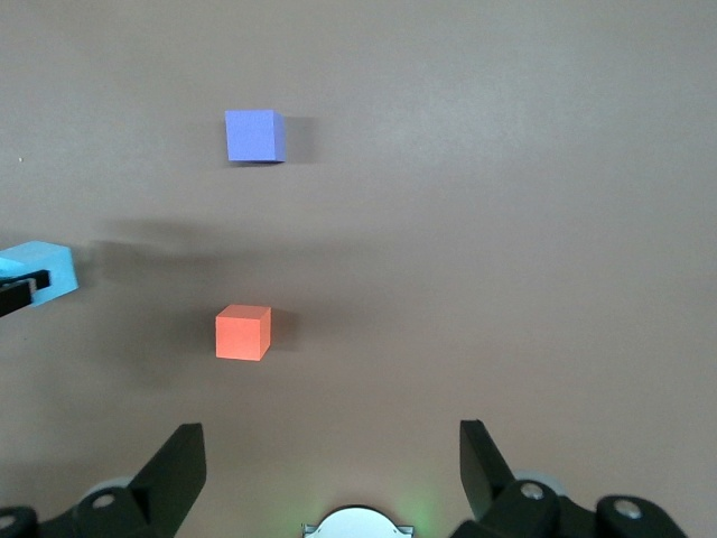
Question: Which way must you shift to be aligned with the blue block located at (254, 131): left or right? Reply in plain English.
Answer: To grasp the blue block located at (254, 131), the jaws have to slide left.

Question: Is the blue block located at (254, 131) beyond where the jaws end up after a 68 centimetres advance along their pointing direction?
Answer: No.

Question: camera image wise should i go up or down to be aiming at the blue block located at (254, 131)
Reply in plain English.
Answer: Per the wrist feed, pointing the jaws at the blue block located at (254, 131) needs a move up.

